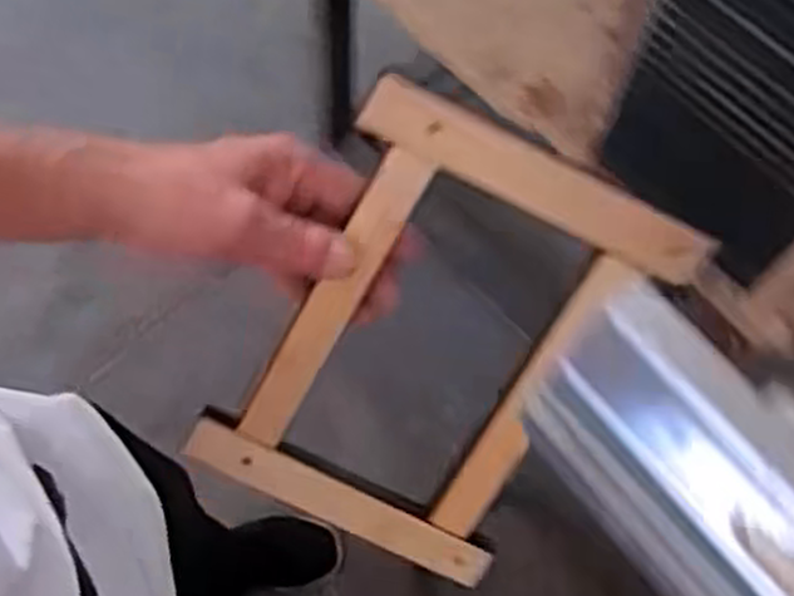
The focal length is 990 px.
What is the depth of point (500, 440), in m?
0.506
